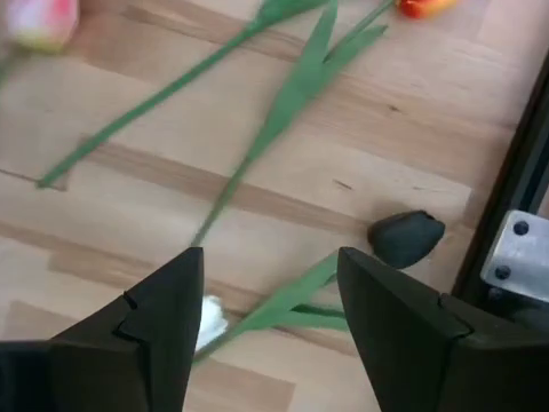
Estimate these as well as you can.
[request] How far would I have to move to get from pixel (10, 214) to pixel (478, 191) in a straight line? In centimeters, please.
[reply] 33
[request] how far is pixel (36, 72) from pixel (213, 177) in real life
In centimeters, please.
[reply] 14
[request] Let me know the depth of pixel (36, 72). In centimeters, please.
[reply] 24
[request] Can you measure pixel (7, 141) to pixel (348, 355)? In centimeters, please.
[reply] 29
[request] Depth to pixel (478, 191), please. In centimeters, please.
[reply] 27
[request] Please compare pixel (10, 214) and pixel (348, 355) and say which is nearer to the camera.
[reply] pixel (10, 214)
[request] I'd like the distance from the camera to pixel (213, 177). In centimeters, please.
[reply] 25
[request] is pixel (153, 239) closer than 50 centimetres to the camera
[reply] yes
